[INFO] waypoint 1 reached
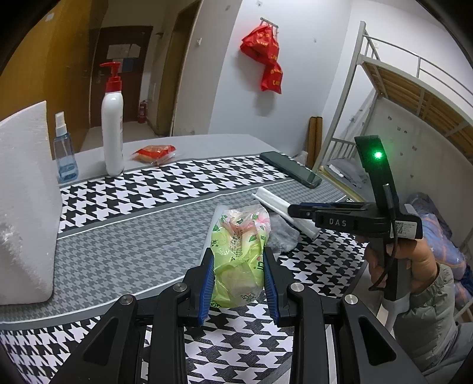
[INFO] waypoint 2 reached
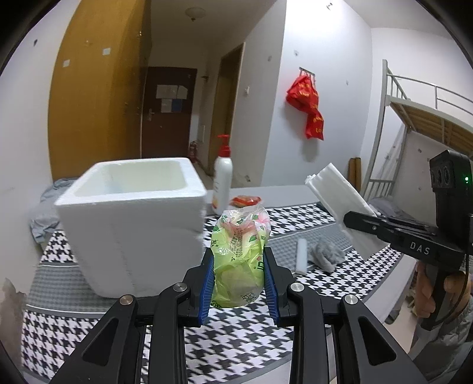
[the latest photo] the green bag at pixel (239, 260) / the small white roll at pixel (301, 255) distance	11.1 in
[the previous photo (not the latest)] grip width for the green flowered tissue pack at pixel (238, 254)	1.2 in
